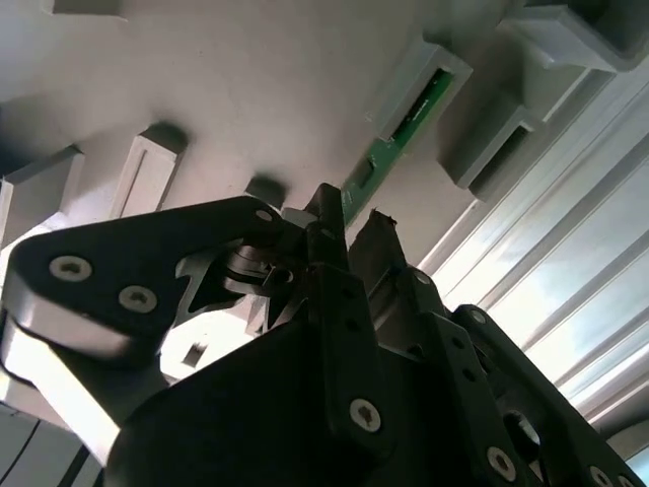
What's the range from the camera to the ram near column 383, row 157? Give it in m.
0.151
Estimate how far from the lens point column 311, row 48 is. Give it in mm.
150
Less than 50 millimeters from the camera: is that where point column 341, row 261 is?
Nope
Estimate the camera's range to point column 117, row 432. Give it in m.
0.062
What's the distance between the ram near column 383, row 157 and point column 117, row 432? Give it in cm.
12.1
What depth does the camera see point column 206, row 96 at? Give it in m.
0.160
